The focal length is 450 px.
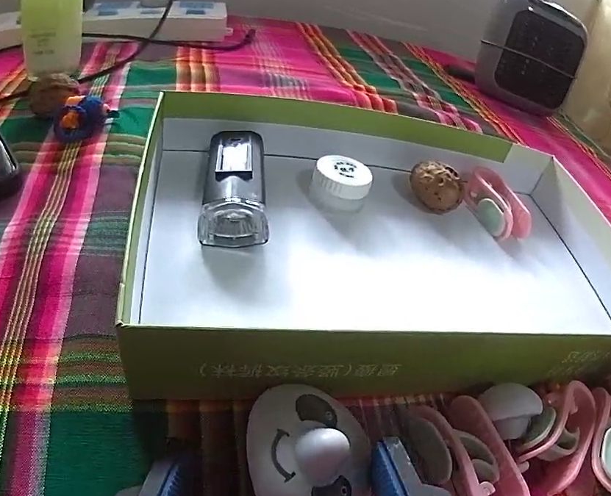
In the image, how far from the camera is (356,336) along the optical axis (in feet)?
0.38

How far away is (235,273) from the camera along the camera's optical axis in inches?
6.76

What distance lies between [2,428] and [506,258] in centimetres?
23.5

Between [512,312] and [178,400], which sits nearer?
[178,400]

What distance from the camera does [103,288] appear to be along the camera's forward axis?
0.15m

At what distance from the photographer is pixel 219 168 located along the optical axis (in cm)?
18.3

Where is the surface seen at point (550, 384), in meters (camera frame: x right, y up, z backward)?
(0.098, -0.049, -0.154)

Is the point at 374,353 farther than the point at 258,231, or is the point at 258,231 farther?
the point at 258,231

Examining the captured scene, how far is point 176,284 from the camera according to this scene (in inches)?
6.36

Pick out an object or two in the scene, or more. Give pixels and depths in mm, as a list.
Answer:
- blue-orange toy (79, 114): 221 mm
- power strip (134, 22): 357 mm
- walnut (437, 185): 219 mm
- green-sided open box (384, 360): 125 mm
- white round cap (340, 184): 200 mm
- white panda-face egg toy (307, 470): 100 mm

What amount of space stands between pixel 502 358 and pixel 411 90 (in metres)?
0.32

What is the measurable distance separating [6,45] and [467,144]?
40.8cm

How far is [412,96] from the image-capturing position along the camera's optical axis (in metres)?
0.37

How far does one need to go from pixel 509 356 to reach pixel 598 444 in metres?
0.05

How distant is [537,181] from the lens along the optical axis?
0.908ft

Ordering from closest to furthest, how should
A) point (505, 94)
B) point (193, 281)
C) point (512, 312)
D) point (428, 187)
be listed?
1. point (193, 281)
2. point (512, 312)
3. point (428, 187)
4. point (505, 94)

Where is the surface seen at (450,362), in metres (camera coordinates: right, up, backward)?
(0.045, -0.034, -0.131)

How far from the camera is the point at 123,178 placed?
204 millimetres
